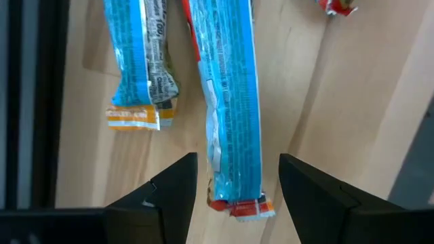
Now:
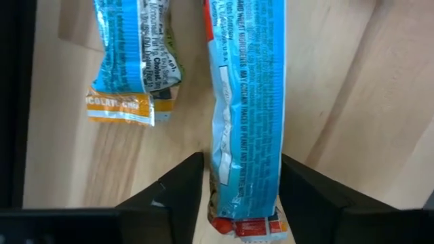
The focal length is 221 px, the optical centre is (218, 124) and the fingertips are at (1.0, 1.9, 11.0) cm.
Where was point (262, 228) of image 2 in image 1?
[252, 208]
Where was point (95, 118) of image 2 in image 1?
[114, 127]
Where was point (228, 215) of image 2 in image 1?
[223, 197]
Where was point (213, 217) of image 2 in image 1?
[211, 201]
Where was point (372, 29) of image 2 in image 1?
[327, 43]
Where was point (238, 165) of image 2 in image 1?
[226, 154]
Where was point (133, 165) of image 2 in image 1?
[144, 164]
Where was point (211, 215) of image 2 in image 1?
[210, 199]
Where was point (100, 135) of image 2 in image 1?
[117, 140]
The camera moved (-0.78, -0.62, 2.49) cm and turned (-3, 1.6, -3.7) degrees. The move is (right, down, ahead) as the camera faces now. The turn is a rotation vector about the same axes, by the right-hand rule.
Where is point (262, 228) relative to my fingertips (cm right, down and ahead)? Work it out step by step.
In image 1: (252, 208)
Lens distortion: small
With the camera's turn undone = (252, 208) rotated by (3, -1.6, 3.7) degrees = (240, 197)
Disparity in y = 197 - 228 = -31 px
Pixels from centre = 197 - 124 = 73 px
Depth = (focal length · move down - pixels from centre · move ahead) / disparity = (221 · (-0.62) - 73 · 2.49) / (-31) = (-137.02 - 181.77) / (-31) = -318.79 / (-31) = 10.3 cm
Right of the camera = (x - centre x) · depth / focal length = (262 - 218) · 10.3 / 221 = 2.1 cm
Down from the camera = (y - centre y) · depth / focal length = (228 - 124) · 10.3 / 221 = 4.8 cm
Offset = (right, down, depth) - fingertips = (2.1, 4.8, 10.3) - (1.0, 1.9, 11.0) = (1.1, 2.9, -0.7) cm
Between the fingers? no
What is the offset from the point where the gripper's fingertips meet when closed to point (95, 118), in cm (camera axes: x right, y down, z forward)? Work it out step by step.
In image 1: (114, 127)
Lens distortion: small
With the camera's turn undone = (114, 127) rotated by (3, -1.6, 3.7) degrees = (107, 108)
Disparity in x = 107 - 95 = 12 px
Pixels from centre = 107 - 218 = -111 px
Depth = (focal length · move right - pixels from centre · move ahead) / disparity = (221 · (-0.78) - (-111) · 2.49) / 12 = (-172.38 - (-276.39)) / 12 = 104.01 / 12 = 8.7 cm
Right of the camera = (x - centre x) · depth / focal length = (95 - 218) · 8.7 / 221 = -4.8 cm
Down from the camera = (y - centre y) · depth / focal length = (118 - 124) · 8.7 / 221 = -0.2 cm
Offset = (right, down, depth) - fingertips = (-4.8, -0.2, 8.7) - (1.0, 1.9, 11.0) = (-5.8, -2.1, -2.3) cm
Between the fingers? no
